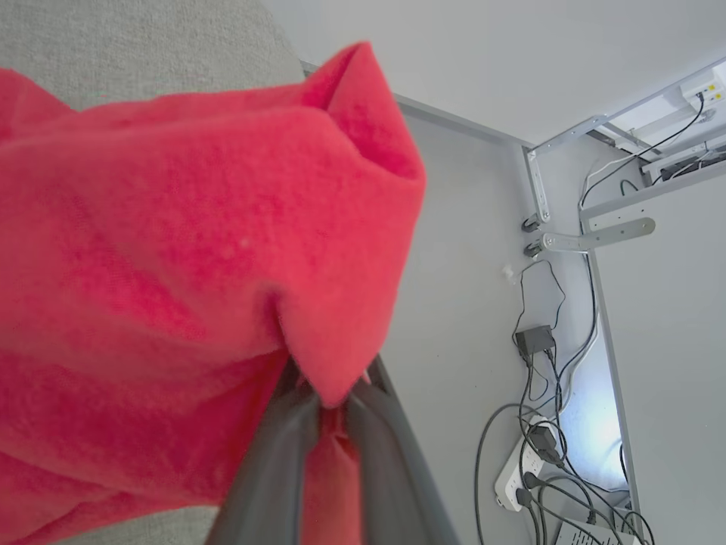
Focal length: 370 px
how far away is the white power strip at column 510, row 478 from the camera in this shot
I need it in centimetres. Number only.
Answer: 77.5
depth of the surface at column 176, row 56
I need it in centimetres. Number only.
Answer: 24.4
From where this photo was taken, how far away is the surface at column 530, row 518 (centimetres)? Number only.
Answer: 78.4
